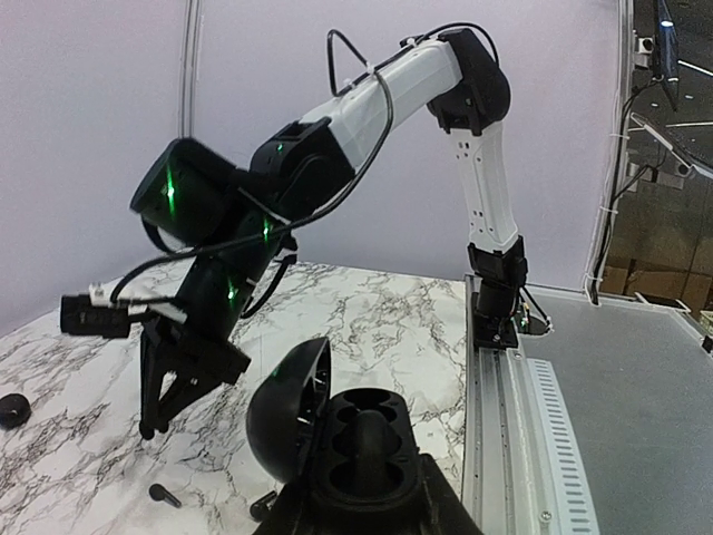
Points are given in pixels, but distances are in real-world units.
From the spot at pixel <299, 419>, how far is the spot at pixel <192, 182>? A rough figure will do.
22 centimeters.
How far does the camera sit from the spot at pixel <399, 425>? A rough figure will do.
9 centimeters.
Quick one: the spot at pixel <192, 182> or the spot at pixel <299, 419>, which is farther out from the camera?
The spot at pixel <192, 182>.
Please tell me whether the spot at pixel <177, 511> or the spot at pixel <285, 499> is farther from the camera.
The spot at pixel <177, 511>.
